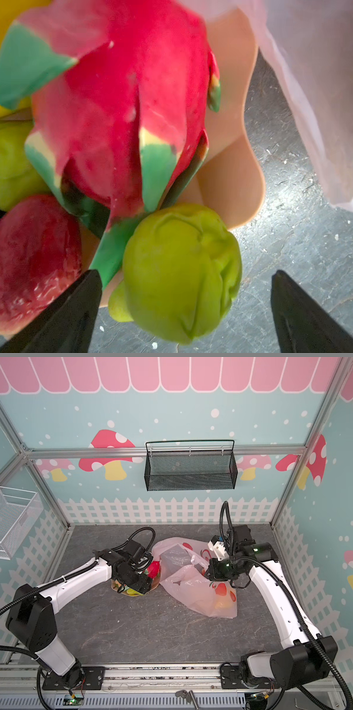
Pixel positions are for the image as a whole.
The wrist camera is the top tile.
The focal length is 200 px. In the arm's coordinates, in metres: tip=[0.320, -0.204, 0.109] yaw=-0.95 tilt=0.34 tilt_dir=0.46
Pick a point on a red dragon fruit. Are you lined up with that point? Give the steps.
Red dragon fruit: pixel (117, 100)
Spot straight below the gripper: (182, 284)
Error right in the picture ≈ -0.024 m
Error up in the picture ≈ 0.078 m
Picture right, in the arm's axes = (cos(yaw), sin(yaw)) = (cos(-0.95), sin(-0.95)) = (0.582, -0.813)
Picture up, in the arm's axes = (-sin(yaw), cos(yaw)) = (0.813, 0.582)
Move = error right × picture right + error up × picture up = -0.024 × (0.582, -0.813) + 0.078 × (0.813, 0.582) = (0.049, 0.065) m
New position = tip + move = (0.320, -0.204) + (0.049, 0.065) = (0.369, -0.139) m
Length of the move = √(0.049² + 0.065²) = 0.081 m
Lined up (within 0.02 m)? 0.081 ≥ 0.02, so no
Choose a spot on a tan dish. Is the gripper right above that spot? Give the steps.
Tan dish: pixel (231, 170)
Spot straight below the gripper: (182, 284)
Error right in the picture ≈ 0.037 m
Error up in the picture ≈ 0.045 m
Picture right, in the arm's axes = (cos(yaw), sin(yaw)) = (cos(-0.95), sin(-0.95)) = (0.582, -0.813)
Picture up, in the arm's axes = (-sin(yaw), cos(yaw)) = (0.813, 0.582)
Move = error right × picture right + error up × picture up = 0.037 × (0.582, -0.813) + 0.045 × (0.813, 0.582) = (0.058, -0.004) m
New position = tip + move = (0.320, -0.204) + (0.058, -0.004) = (0.378, -0.208) m
Length of the move = √(0.058² + (-0.004)²) = 0.058 m
Lined up (within 0.02 m)? 0.058 ≥ 0.02, so no
